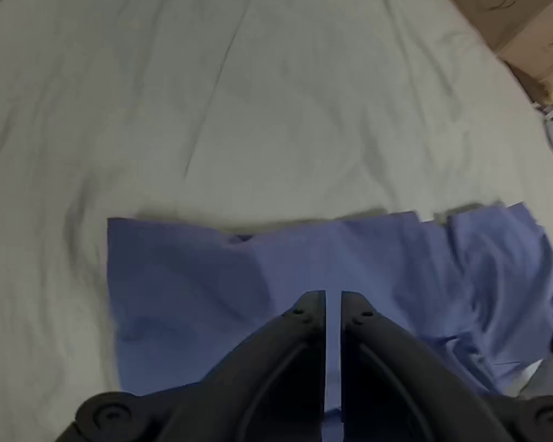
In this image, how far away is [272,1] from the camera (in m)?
0.289

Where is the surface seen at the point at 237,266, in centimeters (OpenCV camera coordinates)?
(-2.2, 2.6, 17.4)

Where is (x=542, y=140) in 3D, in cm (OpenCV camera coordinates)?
(53.7, -14.3, 45.1)

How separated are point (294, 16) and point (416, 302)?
313 mm

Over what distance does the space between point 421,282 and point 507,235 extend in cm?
12.9

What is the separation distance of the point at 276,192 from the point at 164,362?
0.127 metres

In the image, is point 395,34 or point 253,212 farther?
point 395,34

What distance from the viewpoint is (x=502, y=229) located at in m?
0.250

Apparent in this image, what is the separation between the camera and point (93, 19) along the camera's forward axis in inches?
7.93

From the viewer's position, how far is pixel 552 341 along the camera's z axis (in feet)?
0.591

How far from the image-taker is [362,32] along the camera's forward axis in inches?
13.01

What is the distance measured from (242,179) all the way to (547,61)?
944 millimetres

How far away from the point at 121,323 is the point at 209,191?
0.312 ft

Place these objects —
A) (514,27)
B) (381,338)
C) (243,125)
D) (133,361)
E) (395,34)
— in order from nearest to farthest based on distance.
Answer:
(381,338), (133,361), (243,125), (395,34), (514,27)

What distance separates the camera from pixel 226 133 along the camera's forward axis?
8.38 inches

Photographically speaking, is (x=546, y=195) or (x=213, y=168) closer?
(x=213, y=168)

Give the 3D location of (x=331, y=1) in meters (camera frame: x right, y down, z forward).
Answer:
(0.063, -0.290, 0.333)

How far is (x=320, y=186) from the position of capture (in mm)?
224

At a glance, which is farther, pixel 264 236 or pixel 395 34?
pixel 395 34

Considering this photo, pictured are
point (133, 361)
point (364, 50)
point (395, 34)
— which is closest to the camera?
point (133, 361)

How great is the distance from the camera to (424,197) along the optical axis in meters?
0.258

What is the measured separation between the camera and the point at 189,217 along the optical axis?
18.4 centimetres

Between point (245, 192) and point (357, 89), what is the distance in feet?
0.555
